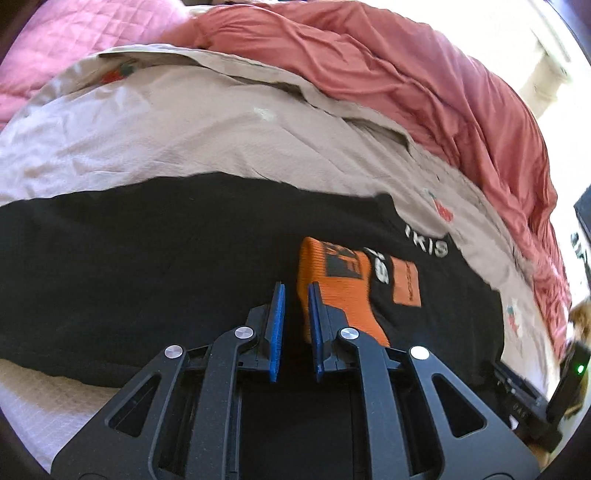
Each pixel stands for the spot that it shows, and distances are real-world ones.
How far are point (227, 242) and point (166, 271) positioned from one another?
44 mm

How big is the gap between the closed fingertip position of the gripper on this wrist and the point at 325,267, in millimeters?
26

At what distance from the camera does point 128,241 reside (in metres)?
0.11

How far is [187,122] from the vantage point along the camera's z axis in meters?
0.20

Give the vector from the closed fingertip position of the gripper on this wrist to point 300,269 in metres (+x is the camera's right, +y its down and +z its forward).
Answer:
(0.004, -0.013, 0.016)

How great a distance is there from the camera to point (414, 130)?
1.440ft

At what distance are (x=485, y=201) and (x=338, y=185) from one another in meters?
0.46

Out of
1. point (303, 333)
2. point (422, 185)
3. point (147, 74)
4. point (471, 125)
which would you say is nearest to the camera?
point (303, 333)

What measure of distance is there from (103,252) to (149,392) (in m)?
0.10

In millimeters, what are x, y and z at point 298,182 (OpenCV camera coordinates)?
(3, -51, 216)

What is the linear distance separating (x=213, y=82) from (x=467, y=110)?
0.54 metres

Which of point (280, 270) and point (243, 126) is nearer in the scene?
point (280, 270)

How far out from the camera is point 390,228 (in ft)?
0.72

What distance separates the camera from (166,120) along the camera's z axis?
194 millimetres

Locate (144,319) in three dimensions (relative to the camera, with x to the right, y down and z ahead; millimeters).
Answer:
(-74, 42, 89)

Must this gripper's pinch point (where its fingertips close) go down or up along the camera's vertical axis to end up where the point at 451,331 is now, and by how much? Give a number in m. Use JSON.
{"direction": "down", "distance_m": 0.065}

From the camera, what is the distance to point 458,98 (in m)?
0.35

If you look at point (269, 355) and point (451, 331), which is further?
point (451, 331)

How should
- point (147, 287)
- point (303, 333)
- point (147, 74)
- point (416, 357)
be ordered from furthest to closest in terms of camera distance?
point (147, 74)
point (303, 333)
point (147, 287)
point (416, 357)

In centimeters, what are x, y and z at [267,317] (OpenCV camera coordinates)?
(-1.2, 3.4, 9.0)

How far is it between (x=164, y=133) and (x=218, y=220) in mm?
126

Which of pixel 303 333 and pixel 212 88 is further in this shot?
pixel 212 88

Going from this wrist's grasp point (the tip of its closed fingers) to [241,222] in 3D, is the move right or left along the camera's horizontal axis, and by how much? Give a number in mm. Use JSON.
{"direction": "left", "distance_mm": 36}

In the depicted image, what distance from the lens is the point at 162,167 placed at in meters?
0.16

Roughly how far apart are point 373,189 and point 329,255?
153mm

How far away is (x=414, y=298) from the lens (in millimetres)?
181

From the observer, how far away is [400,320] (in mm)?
160
